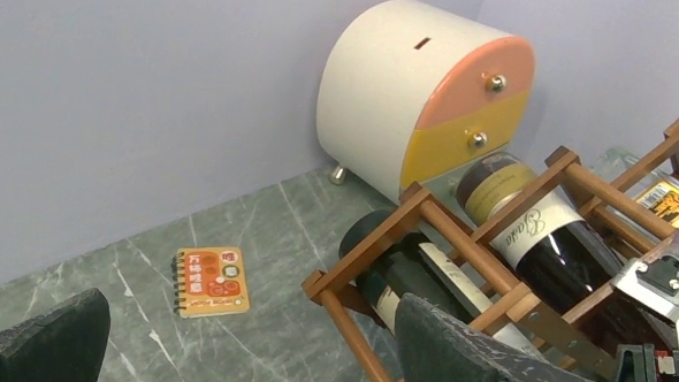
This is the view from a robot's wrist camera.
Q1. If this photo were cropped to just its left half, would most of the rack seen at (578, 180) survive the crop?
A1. No

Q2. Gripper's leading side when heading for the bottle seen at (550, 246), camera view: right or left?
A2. Right

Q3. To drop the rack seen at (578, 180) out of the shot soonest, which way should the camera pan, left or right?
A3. Left

